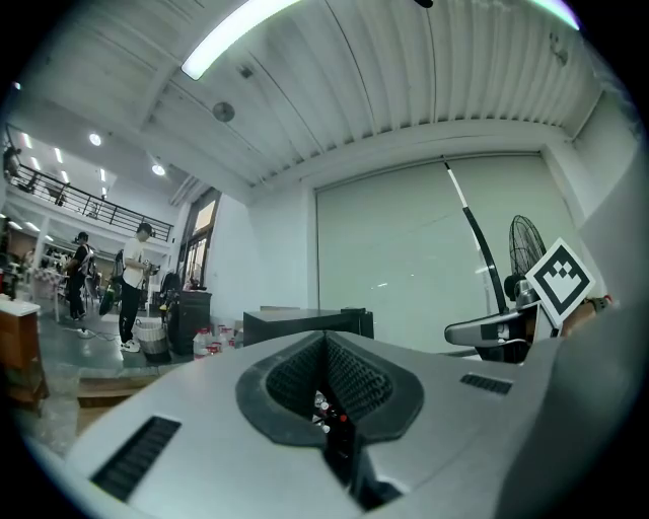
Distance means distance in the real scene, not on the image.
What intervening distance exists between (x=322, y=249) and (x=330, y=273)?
13.68 inches

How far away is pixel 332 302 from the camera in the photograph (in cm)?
188.5

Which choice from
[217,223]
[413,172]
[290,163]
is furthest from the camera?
[217,223]

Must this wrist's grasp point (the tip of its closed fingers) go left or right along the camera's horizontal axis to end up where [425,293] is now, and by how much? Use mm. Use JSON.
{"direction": "right", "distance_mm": 1075}

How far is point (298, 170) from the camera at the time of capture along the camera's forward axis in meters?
2.250

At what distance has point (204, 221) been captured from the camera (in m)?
4.521

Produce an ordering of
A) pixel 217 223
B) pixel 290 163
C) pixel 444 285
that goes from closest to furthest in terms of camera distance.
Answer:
pixel 444 285
pixel 290 163
pixel 217 223

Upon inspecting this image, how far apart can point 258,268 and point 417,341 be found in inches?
90.96

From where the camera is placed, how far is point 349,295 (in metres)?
1.818

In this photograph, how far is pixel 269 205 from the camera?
8.136ft

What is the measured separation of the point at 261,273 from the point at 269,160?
5.896 ft

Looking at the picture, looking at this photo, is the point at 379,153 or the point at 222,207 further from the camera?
the point at 222,207

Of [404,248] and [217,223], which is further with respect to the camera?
[217,223]

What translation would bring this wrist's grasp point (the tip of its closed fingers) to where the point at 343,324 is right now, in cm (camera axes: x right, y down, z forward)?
(6.9, 23.0, 51.1)

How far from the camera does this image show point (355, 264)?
1879 mm

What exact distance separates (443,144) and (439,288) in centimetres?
197.7

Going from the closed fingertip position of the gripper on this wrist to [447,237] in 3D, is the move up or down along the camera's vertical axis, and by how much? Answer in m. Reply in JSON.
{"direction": "up", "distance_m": 0.290}

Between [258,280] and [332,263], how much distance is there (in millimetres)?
1143

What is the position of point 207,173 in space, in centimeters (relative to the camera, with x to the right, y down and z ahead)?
(-185.3, -133.5, 189.7)

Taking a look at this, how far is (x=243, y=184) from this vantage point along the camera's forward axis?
2543 millimetres

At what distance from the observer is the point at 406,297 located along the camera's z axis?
61.03 inches

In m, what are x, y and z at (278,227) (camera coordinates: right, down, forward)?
(-0.705, -0.466, 2.248)

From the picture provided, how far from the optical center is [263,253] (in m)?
2.267

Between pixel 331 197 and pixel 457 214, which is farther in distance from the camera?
pixel 331 197

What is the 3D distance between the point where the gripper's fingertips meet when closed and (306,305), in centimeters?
172.9

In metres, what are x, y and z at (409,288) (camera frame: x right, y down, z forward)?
(0.926, 0.332, 1.559)

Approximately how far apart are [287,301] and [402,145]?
2.562 meters
